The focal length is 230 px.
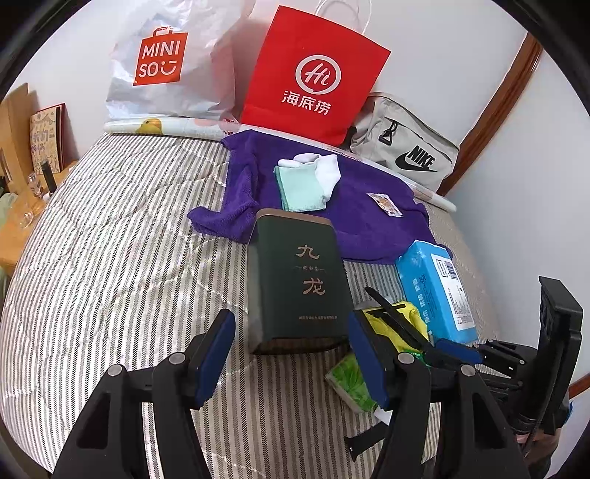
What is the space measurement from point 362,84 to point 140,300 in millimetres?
496

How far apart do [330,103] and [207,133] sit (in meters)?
0.244

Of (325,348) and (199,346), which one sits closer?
(199,346)

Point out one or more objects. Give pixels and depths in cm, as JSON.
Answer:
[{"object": "purple towel", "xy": [365, 217], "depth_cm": 35.6}, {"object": "dark green box", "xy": [299, 280], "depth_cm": 17.2}]

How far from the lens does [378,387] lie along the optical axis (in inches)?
2.67

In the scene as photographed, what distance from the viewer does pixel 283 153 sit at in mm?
358

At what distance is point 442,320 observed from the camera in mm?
222

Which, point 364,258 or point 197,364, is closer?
point 197,364

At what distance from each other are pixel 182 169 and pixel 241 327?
0.789ft

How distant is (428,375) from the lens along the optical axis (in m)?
0.062

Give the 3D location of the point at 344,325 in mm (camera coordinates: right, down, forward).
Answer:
(40, 53, 164)

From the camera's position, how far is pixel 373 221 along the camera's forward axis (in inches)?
14.09

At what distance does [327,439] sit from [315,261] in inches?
6.69

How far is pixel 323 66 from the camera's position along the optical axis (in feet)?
0.992

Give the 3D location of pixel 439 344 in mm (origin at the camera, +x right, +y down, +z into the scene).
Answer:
(162, 96, 195)

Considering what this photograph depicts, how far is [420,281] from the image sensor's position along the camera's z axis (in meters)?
0.268

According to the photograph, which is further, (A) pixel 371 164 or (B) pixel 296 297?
(A) pixel 371 164

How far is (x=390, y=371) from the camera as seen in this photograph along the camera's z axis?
0.069 metres
